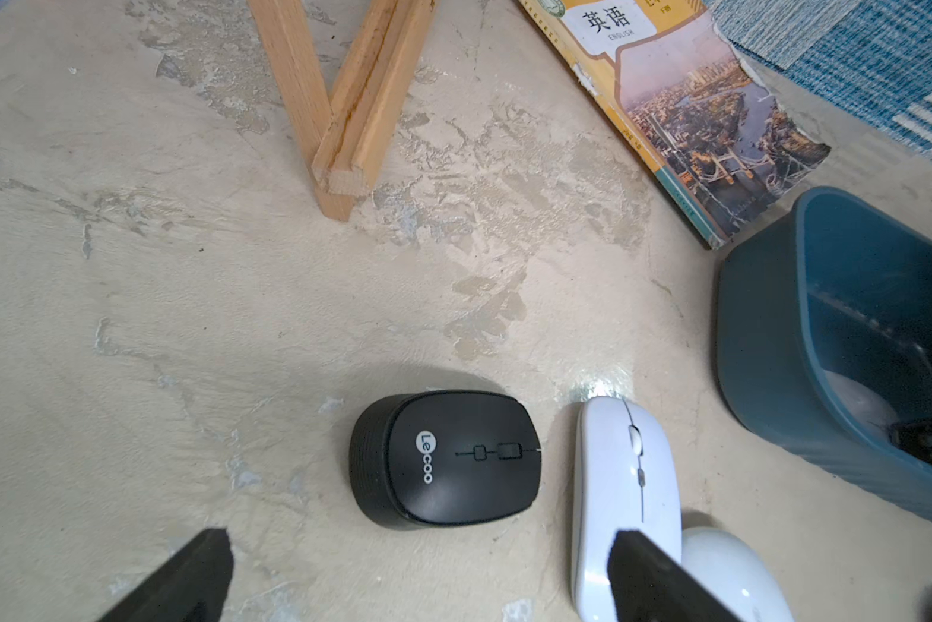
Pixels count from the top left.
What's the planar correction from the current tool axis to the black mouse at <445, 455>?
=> Move 9 millimetres right and 40 millimetres down.
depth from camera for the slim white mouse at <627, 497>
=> Depth: 197 millimetres.
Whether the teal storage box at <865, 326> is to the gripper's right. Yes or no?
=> Yes.
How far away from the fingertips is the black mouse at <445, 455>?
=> 81 millimetres, roughly.
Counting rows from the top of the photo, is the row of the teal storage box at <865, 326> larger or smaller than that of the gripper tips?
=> The row number is smaller for the teal storage box at <865, 326>.
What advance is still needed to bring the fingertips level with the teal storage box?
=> 214 millimetres.
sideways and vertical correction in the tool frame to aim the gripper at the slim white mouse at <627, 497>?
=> You'd move 100 millimetres right and 73 millimetres down.
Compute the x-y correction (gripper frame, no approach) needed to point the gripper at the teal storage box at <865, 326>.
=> You'd move 345 millimetres right and 56 millimetres down.
